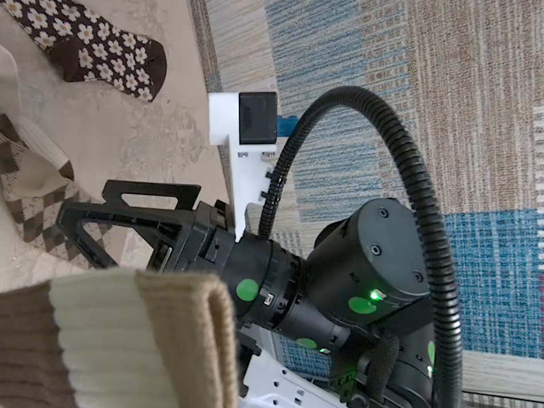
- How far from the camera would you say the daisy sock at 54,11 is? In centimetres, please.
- 41.3 centimetres
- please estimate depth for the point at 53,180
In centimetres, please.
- 36.0 centimetres
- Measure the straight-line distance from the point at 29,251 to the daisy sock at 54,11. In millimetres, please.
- 248 millimetres
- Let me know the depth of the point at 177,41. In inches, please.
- 23.6 inches
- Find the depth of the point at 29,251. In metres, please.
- 0.365 metres
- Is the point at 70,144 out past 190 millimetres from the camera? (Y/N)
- Y
